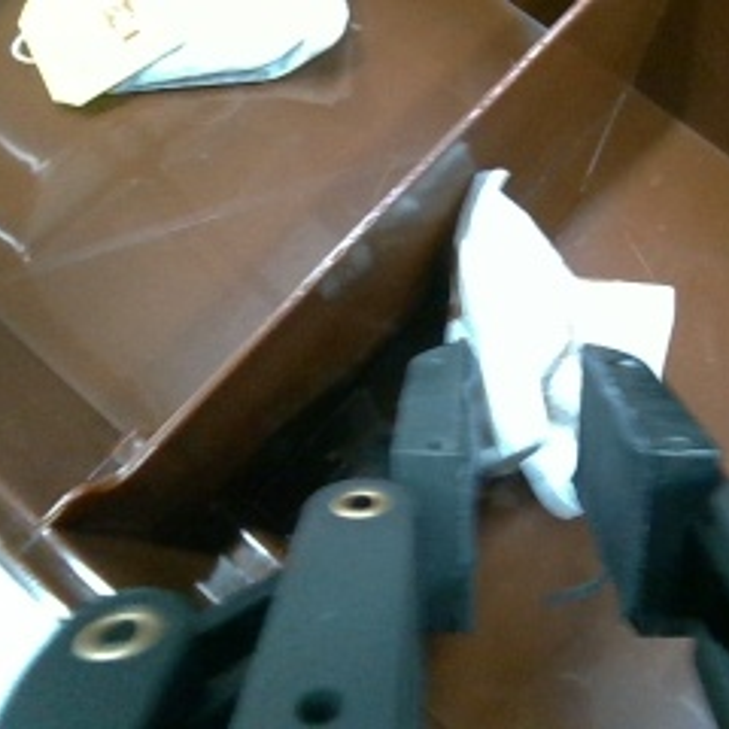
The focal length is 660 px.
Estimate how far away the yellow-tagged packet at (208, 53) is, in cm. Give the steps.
Physical span ≈ 5.8 cm
Opposite edges: (28, 53), (320, 53)
Apparent span = 320 - 28 = 292 px
Distance from the camera = focal length · physical span / apparent span = 660 · 5.8 / 292 = 13.1 cm
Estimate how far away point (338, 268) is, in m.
0.08
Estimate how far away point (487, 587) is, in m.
0.12
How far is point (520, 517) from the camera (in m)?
0.12
